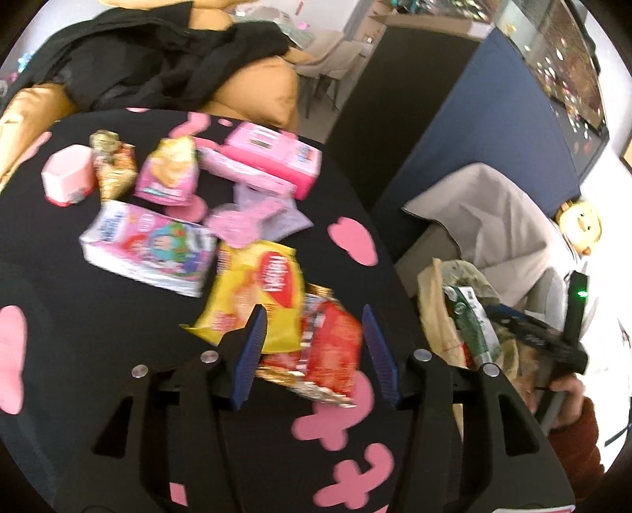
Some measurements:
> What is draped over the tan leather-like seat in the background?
A black cloth or garment
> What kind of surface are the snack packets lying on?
They are lying on a black tabletop.
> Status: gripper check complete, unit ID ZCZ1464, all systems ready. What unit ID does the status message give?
The unit ID given is ZCZ1464.
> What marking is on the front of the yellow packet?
It has a red oval with lettering on it.
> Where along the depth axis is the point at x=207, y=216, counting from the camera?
approx. 22.0 cm
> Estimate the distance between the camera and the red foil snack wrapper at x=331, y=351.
approx. 16.6 cm
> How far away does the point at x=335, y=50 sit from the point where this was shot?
approx. 149.0 cm
